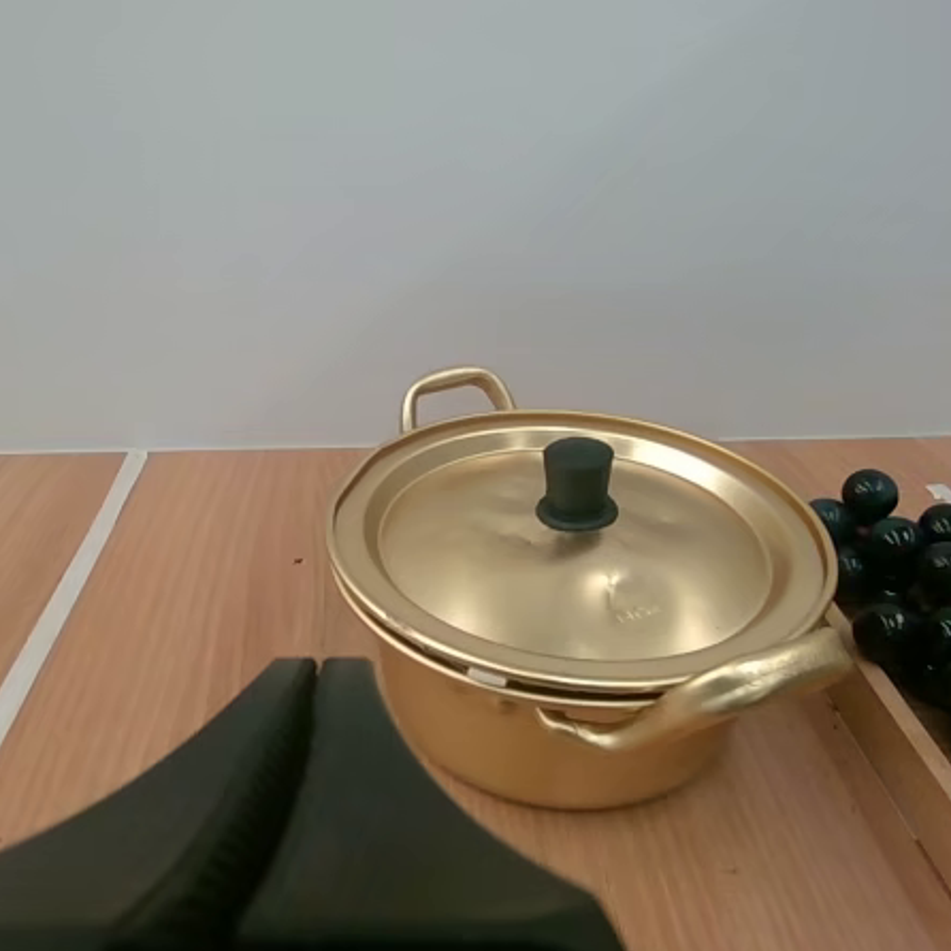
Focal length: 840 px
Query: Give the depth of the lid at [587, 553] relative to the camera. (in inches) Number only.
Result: 10.6
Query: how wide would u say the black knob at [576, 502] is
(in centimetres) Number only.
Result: 2.0
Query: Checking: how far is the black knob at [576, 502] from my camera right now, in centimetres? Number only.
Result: 27.6
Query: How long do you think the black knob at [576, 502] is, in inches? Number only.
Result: 1.2
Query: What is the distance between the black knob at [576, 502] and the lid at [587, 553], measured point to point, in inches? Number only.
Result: 0.7
